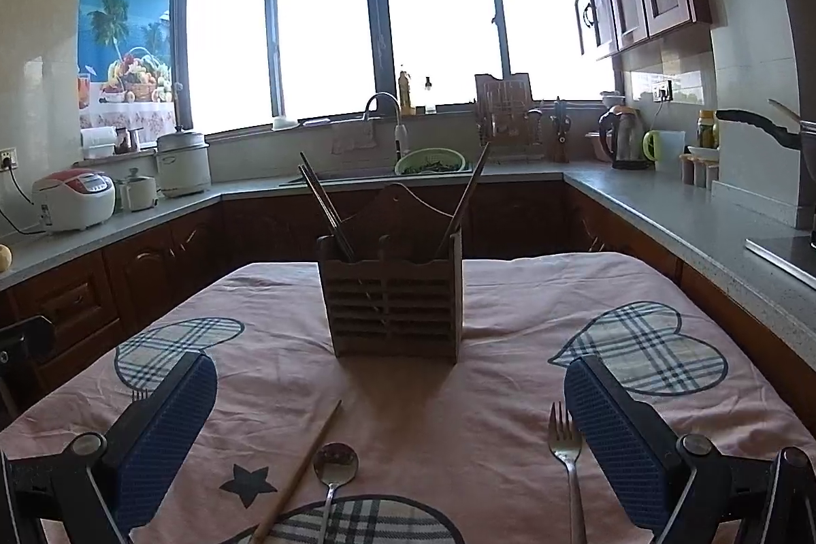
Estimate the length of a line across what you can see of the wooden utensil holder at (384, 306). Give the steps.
Actual span ≈ 15.1 cm
Edges: (324, 300), (462, 297)
Span in the image = √((462 - 324)² + (300 - 297)²) = 138 px
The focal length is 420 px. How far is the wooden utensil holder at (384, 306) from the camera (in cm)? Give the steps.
Distance from the camera = focal length · actual span / span in the image = 420 · 15.1 / 138 = 46.0 cm
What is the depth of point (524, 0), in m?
1.980
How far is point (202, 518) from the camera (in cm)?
23.4
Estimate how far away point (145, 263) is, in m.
1.279
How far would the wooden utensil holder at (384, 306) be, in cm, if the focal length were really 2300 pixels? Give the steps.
Distance from the camera = focal length · actual span / span in the image = 2300 · 15.1 / 138 = 251.7 cm
